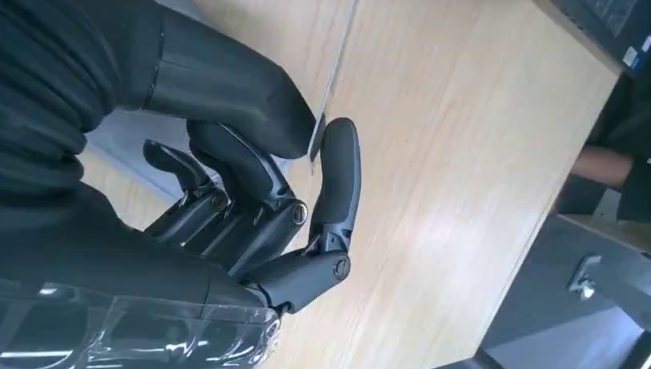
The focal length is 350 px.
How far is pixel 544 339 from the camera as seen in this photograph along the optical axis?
292.6cm

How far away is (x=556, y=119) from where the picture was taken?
41.2 cm

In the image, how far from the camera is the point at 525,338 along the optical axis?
106.90 inches

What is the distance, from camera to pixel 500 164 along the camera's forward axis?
1.261ft

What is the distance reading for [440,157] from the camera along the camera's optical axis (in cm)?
32.7

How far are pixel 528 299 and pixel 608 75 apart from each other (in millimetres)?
2517

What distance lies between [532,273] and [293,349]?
2.54 metres

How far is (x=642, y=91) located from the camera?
22.75 inches

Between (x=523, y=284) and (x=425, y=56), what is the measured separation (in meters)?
2.55

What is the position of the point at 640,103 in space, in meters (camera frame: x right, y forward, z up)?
(0.534, 0.589, 0.136)

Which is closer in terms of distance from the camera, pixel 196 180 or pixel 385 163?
pixel 196 180

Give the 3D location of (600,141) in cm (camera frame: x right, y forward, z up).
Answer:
(54.6, 69.0, 8.5)

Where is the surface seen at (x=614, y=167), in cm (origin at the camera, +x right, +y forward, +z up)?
(55.1, 66.0, 3.3)

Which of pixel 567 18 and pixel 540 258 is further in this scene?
pixel 540 258

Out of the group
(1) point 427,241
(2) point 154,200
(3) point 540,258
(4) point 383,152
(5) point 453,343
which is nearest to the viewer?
(2) point 154,200

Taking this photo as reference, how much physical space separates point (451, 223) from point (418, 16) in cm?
21.6

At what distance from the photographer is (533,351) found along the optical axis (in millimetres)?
2913

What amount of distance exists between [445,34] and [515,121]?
15.1cm

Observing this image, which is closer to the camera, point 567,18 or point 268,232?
point 268,232

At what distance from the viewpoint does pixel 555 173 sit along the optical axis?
455mm

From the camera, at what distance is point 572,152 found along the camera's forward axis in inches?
18.06

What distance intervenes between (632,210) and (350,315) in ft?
2.21

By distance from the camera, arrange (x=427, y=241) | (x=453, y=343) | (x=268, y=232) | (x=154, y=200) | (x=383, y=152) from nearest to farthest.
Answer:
(x=268, y=232) → (x=154, y=200) → (x=383, y=152) → (x=427, y=241) → (x=453, y=343)
